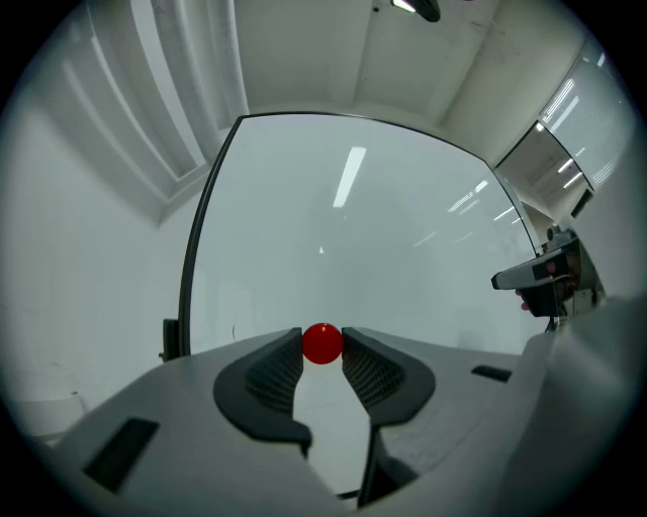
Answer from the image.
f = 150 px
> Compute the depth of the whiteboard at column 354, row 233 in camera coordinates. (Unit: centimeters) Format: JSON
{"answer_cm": 24.2}
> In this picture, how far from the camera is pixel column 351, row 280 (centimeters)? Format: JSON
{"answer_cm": 21.4}
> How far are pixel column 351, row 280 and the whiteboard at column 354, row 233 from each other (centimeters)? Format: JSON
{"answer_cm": 7.7}
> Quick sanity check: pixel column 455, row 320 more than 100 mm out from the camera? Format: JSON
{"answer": true}
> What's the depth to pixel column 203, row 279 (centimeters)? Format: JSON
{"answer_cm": 19.0}
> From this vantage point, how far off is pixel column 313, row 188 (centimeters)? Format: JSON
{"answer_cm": 26.9}
